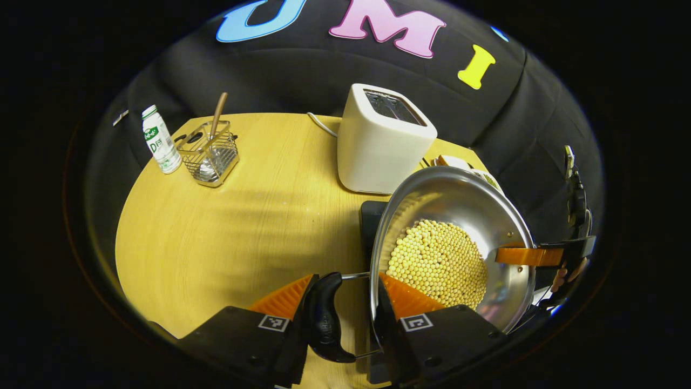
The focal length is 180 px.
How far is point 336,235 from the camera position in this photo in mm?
269

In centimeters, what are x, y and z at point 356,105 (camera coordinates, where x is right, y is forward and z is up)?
(1.1, 22.7, 15.8)

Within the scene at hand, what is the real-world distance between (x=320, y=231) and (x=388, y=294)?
0.185 m

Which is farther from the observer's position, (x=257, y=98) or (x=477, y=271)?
(x=257, y=98)

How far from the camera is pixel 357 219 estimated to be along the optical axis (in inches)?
11.68

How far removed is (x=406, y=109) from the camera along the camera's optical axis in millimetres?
273

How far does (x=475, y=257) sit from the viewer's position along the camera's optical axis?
19.7 cm

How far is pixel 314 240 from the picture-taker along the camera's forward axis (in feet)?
0.838

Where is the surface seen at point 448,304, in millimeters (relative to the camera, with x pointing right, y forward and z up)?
(121, 146, -147)

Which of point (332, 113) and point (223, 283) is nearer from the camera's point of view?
point (223, 283)

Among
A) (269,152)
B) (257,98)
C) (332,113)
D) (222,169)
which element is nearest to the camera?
(222,169)

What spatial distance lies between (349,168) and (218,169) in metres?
0.242

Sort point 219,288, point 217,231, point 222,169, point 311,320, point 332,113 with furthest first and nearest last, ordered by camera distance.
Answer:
point 332,113
point 222,169
point 217,231
point 219,288
point 311,320

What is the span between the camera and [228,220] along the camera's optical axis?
0.769ft

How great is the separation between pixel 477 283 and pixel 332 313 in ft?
0.718

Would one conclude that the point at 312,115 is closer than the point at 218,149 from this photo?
No

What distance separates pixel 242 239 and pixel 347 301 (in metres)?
0.187

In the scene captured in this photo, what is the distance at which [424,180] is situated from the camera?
17.8 cm

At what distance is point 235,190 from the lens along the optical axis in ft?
0.888

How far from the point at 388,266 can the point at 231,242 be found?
227 millimetres

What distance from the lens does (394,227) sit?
0.602 ft

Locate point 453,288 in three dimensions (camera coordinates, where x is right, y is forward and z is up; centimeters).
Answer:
(13.2, 16.3, -13.0)

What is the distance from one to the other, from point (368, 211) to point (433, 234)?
0.108 m
